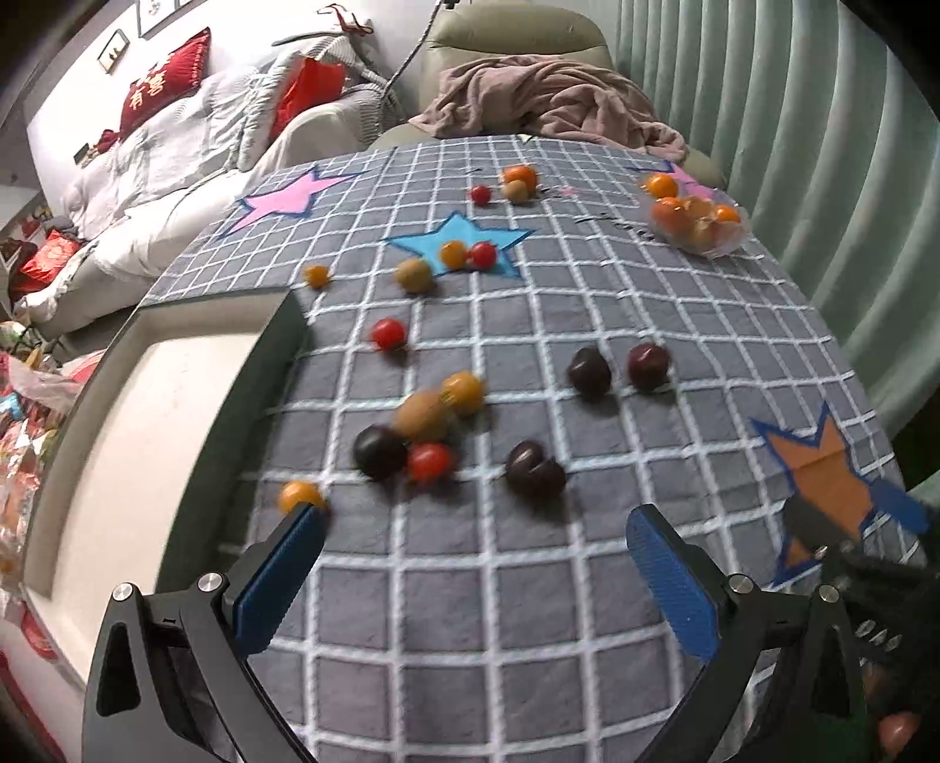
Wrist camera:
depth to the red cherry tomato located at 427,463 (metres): 0.155
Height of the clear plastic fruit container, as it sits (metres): 0.050
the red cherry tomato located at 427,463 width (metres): 0.020
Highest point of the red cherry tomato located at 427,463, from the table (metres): 0.016
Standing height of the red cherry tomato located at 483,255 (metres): 0.016
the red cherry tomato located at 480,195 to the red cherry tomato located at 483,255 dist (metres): 0.123
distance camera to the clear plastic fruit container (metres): 0.249
